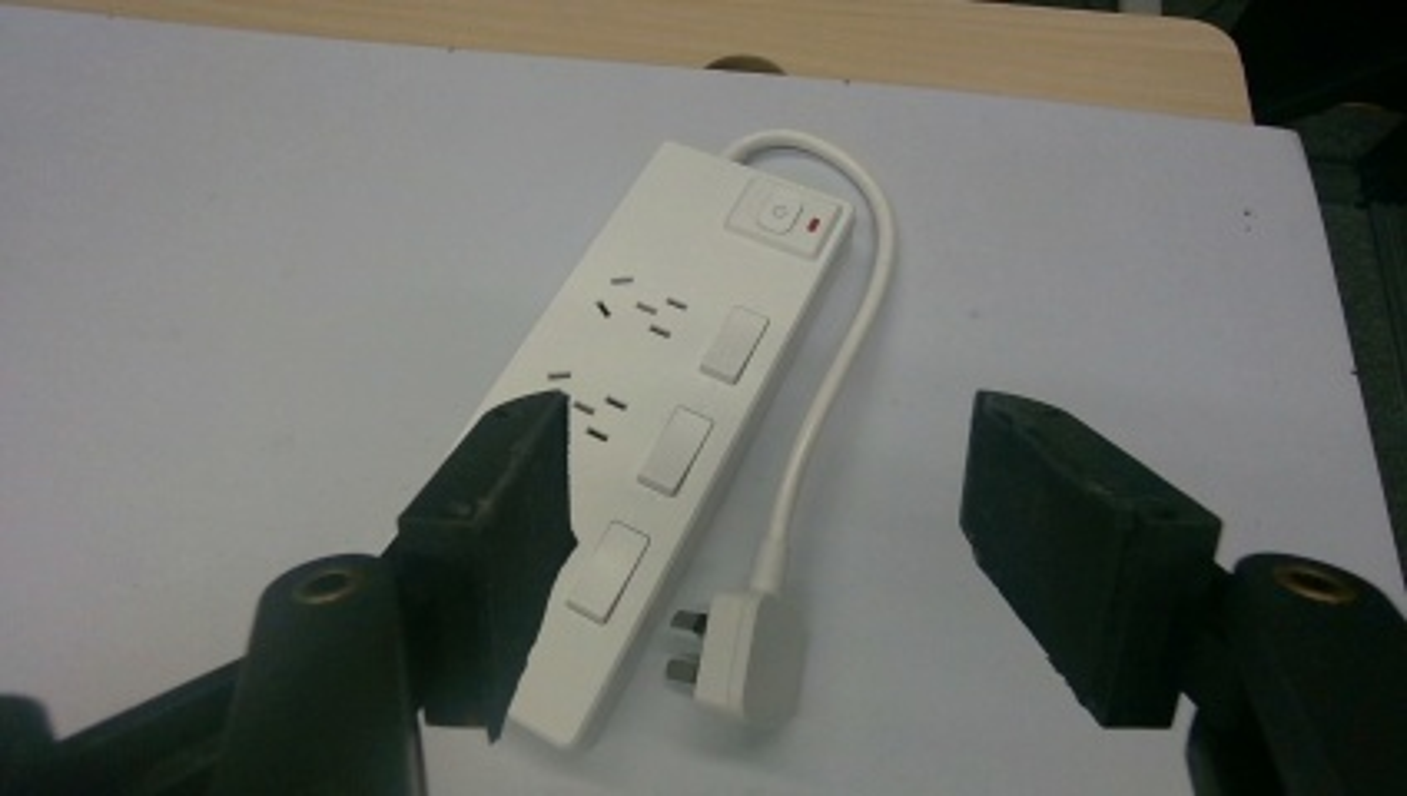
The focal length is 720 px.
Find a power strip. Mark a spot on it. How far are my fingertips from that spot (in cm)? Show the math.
Where the fingertips would meet: at (759, 439), depth ~ 11.2 cm
Power strip: at (662, 336), depth ~ 25.6 cm
Ahead = object depth - fingertip depth = 25.6 - 11.2 = 14.4 cm
Right of the fingertips ~ -2.3 cm
Down from the fingertips ~ -2.8 cm
Distance = sqrt(ahead**2 + right**2 + down**2) = sqrt(14.4**2 + (-2.3)**2 + (-2.8)**2) = 14.8 cm
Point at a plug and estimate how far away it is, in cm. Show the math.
Pixel: (741, 674)
Edges: (731, 716), (741, 593)
Span in the image = sqrt((741 - 731)**2 + (716 - 593)**2) = 123 px
Actual span ~ 3.2 cm
Depth = focal length * actual span / span in the image = 720 * 3.2 / 123 = 18.7 cm
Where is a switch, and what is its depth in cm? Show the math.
Pixel: (685, 429)
Edges: (654, 489), (695, 413)
Span in the image = sqrt((695 - 654)**2 + (489 - 413)**2) = 86 px
Actual span ~ 2.9 cm
Depth = focal length * actual span / span in the image = 720 * 2.9 / 86 = 24.3 cm
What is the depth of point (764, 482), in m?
0.256
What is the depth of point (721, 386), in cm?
24.6
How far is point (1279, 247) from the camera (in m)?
0.284
